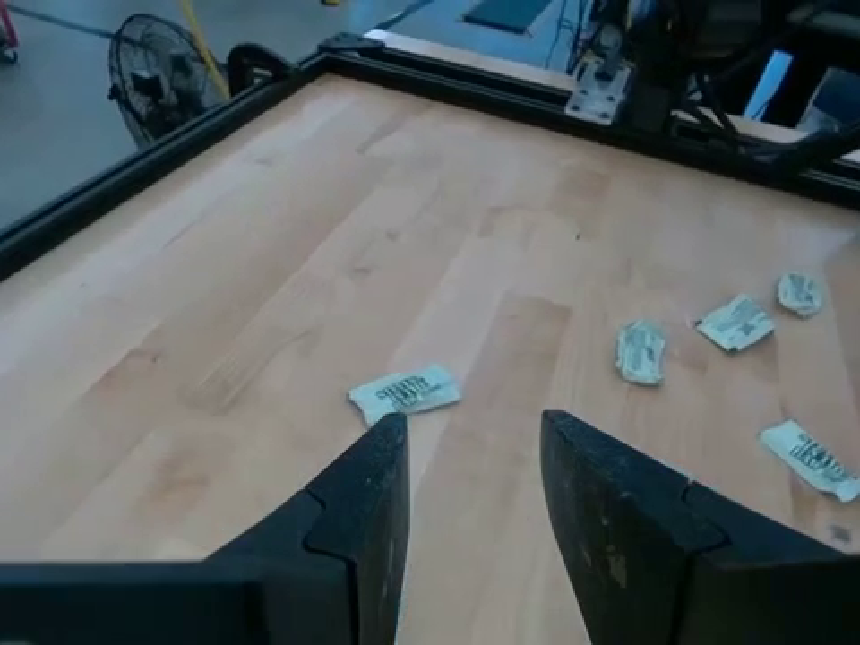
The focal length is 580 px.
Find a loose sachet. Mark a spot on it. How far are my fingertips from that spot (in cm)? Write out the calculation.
Where the fingertips would meet: at (470, 430), depth ≈ 11.0 cm
Loose sachet: at (404, 393), depth ≈ 33.6 cm
Ahead = object depth - fingertip depth = 33.6 - 11.0 = 22.6 cm
Right of the fingertips ≈ -1.8 cm
Down from the fingertips ≈ 1.8 cm
Total distance = √(ahead² + right² + down²) = √(22.6² + (-1.8)² + 1.8²) = 22.7 cm
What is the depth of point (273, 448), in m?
0.304
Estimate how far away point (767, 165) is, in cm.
57.8
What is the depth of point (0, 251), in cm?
36.9
